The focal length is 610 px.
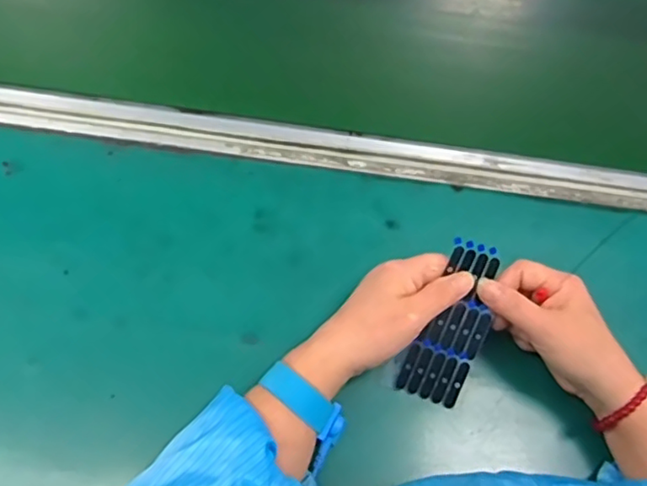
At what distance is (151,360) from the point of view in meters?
0.456

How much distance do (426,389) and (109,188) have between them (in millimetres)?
302

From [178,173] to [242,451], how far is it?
254 millimetres

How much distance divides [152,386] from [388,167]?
265mm

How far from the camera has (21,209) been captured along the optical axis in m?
0.499

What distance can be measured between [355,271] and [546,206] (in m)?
0.182

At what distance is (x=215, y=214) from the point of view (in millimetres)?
502

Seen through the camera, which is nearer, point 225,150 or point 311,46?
point 225,150

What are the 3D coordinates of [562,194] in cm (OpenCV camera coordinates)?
(21.3, -4.3, 53.2)

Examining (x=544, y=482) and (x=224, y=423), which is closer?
(x=544, y=482)

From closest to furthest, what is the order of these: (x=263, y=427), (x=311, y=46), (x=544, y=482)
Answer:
(x=544, y=482) → (x=263, y=427) → (x=311, y=46)

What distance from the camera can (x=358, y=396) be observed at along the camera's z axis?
0.449 metres

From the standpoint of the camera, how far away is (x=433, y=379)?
450mm

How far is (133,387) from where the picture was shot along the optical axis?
445 millimetres

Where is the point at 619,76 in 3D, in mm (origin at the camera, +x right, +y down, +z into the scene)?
(349, -196, 701)

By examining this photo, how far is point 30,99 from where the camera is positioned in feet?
1.780

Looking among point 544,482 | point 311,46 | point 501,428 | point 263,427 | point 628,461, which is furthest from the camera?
point 311,46

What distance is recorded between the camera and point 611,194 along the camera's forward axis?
1.745ft

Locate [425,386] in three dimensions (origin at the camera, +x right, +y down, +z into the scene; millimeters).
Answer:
(77, 107, 452)

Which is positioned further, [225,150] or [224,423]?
[225,150]

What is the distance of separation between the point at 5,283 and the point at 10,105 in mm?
167

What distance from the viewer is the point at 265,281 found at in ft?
1.570

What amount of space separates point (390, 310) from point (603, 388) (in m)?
0.155
